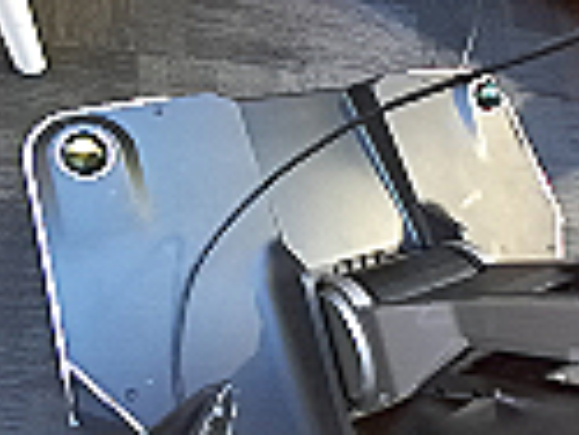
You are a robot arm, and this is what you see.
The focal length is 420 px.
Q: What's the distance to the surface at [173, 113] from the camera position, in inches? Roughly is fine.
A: 18 in
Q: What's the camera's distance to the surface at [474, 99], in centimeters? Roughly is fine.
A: 60 cm
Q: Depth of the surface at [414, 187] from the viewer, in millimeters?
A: 530 mm
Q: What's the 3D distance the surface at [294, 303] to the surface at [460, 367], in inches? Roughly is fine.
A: 6 in
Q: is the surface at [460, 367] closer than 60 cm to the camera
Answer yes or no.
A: Yes
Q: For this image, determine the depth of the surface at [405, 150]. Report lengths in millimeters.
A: 545 mm
